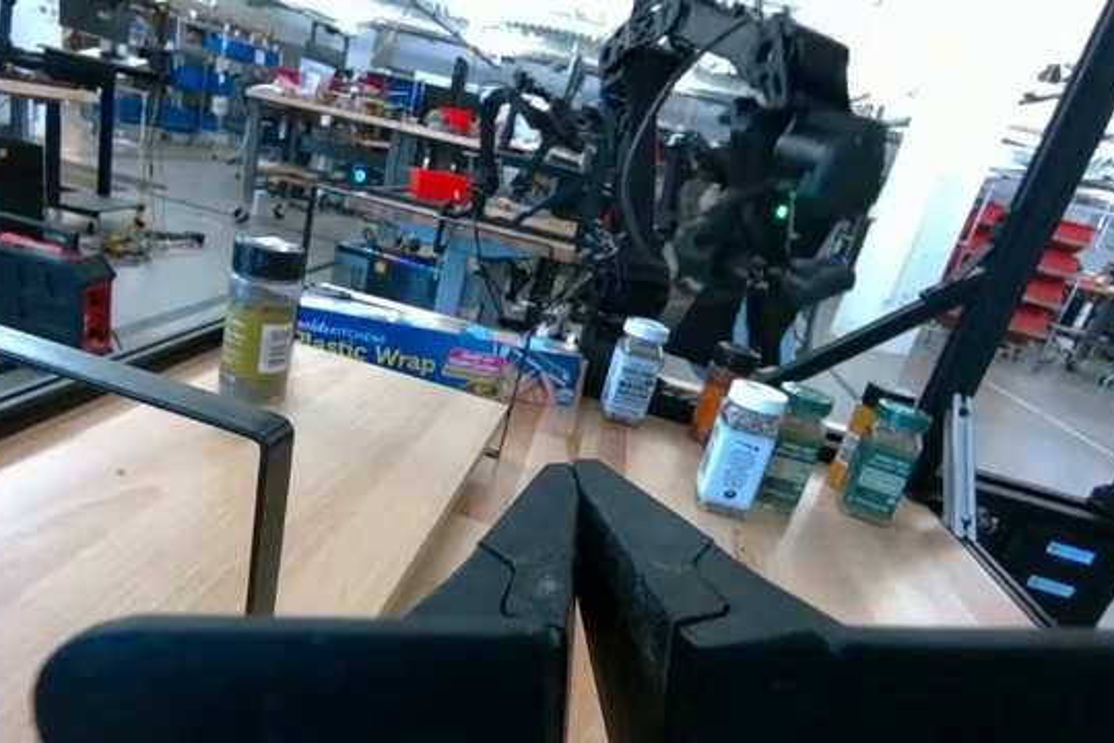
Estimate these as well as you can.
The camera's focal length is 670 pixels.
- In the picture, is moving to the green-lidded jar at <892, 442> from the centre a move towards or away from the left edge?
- away from
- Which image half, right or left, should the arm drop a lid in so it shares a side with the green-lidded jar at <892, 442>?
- right
